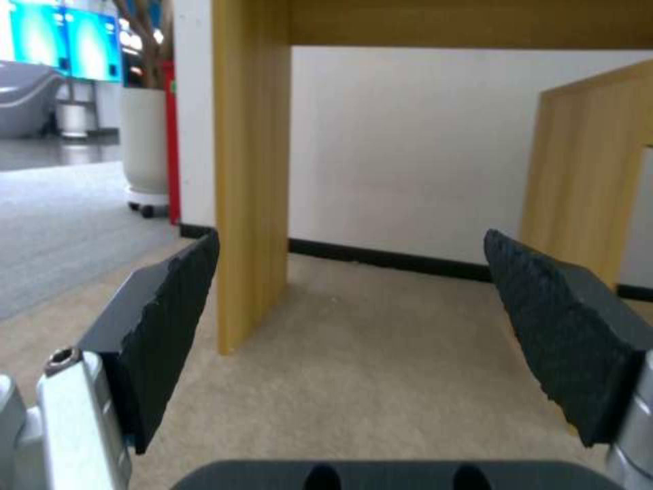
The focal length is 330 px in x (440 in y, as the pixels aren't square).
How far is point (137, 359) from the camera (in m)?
0.078
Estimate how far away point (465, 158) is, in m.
1.167
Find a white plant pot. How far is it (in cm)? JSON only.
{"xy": [143, 138], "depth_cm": 165.5}
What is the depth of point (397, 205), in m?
1.241
